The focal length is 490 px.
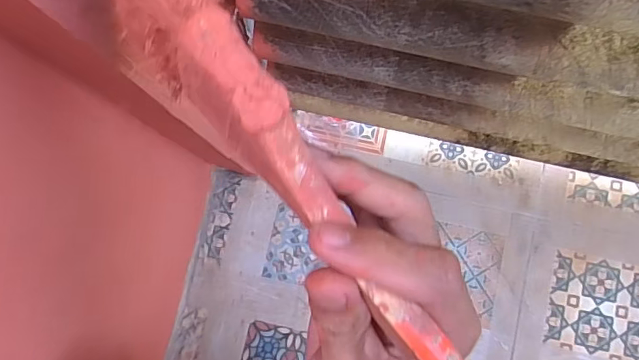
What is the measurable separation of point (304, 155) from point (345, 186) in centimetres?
2.6

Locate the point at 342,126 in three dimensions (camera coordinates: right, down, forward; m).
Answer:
(0.029, -0.067, 0.610)

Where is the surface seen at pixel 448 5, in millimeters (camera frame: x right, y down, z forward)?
(79, -106, 298)

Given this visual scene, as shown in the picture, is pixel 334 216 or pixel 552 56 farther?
pixel 552 56

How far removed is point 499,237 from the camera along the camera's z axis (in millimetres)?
587

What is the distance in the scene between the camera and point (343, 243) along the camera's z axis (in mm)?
157

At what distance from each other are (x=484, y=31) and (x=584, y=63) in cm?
6.6

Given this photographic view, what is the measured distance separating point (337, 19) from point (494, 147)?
0.928 ft

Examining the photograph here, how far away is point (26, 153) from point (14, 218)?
0.03 metres

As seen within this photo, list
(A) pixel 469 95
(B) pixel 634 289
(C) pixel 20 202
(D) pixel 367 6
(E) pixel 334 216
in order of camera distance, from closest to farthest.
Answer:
(E) pixel 334 216 → (C) pixel 20 202 → (D) pixel 367 6 → (A) pixel 469 95 → (B) pixel 634 289

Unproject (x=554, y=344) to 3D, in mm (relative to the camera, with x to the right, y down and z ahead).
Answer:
(273, 190, 566)

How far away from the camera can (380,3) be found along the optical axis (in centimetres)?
30.6

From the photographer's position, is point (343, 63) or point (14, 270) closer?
point (14, 270)

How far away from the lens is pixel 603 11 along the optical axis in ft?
0.79

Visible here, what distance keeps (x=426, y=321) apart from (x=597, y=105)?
0.29m

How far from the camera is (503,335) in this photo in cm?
56.5

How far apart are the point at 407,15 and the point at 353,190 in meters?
0.17

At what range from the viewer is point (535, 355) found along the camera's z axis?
0.56 meters

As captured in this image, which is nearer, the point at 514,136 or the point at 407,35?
the point at 407,35

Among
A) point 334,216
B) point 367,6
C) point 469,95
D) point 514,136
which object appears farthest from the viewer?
point 514,136

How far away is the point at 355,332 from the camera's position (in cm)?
17.9

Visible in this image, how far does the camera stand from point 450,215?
0.59m

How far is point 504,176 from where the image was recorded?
1.949 ft
